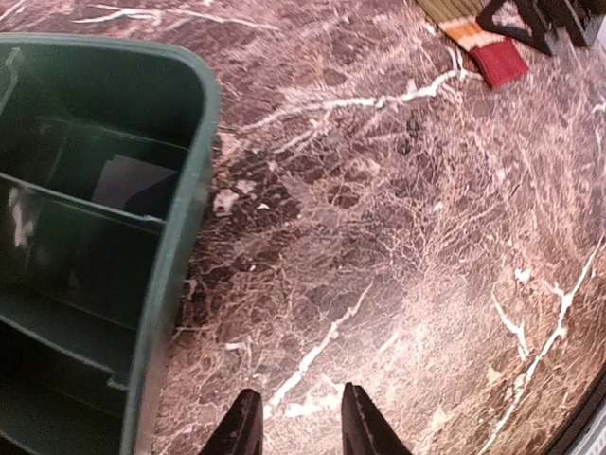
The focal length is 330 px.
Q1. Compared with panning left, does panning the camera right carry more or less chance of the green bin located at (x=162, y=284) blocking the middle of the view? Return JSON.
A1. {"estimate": "less"}

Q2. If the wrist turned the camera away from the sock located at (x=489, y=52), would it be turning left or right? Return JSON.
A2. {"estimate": "left"}

